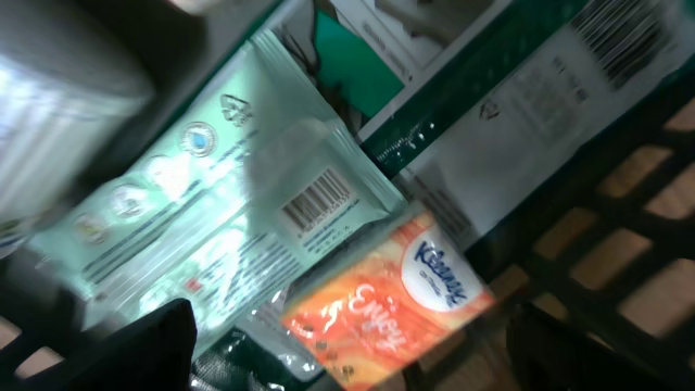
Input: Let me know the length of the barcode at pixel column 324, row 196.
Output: 2.4 cm.
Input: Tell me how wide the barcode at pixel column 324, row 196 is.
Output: 1.3 cm.
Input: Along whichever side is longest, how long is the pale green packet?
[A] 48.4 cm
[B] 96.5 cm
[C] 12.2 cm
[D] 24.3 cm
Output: [C]
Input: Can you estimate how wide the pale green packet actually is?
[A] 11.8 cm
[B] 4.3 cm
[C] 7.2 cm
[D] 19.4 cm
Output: [C]
